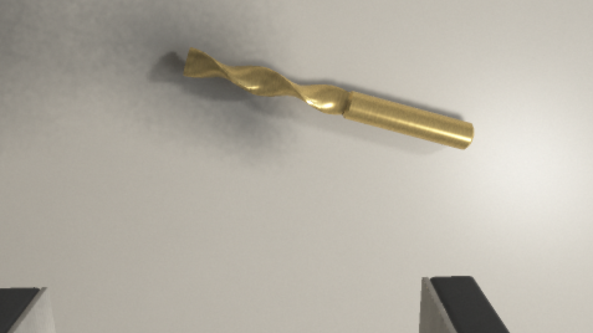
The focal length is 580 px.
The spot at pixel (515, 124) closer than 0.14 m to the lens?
No
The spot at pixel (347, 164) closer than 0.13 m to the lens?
No
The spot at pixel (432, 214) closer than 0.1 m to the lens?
No
